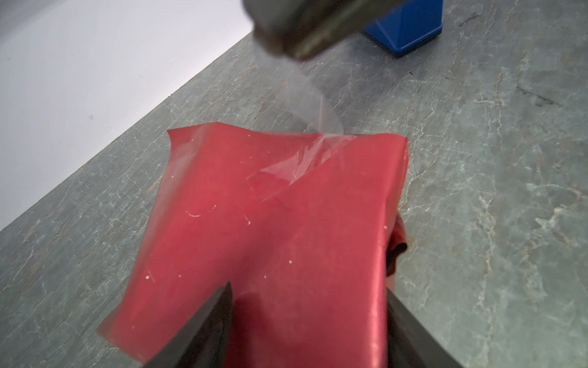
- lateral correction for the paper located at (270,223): left
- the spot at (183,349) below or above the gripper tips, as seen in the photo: below
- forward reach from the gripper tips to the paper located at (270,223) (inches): 1.1
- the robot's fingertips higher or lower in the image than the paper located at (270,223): lower
